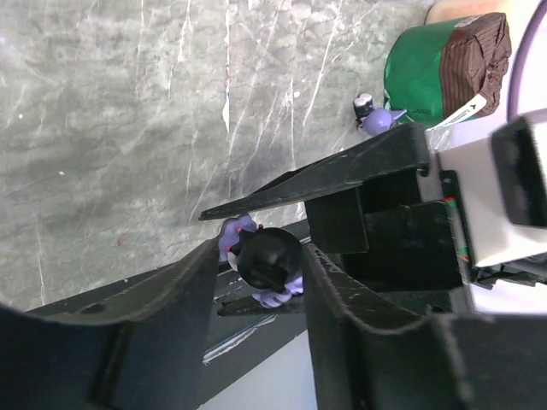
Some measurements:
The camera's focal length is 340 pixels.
<question>what is distance of pixel (x=428, y=281) to the camera</question>
<answer>16.7 cm</answer>
<question>hey which is further back, pixel (x=106, y=104) or pixel (x=428, y=110)</question>
<answer>pixel (x=428, y=110)</answer>
<question>How far back from the lens is pixel (x=269, y=154)?</question>
<answer>31.7 cm</answer>
<question>Now find how far pixel (x=428, y=110) is from pixel (x=106, y=104).</question>
<answer>36.9 cm</answer>
<question>If I'm looking through this camera, how far away is pixel (x=233, y=189)?</question>
<answer>29.5 cm</answer>
<question>How far does the camera sit from pixel (x=272, y=150)?</question>
<answer>31.8 cm</answer>
<question>How far is pixel (x=97, y=224) from me, looking through this camera?</question>
<answer>21.7 cm</answer>
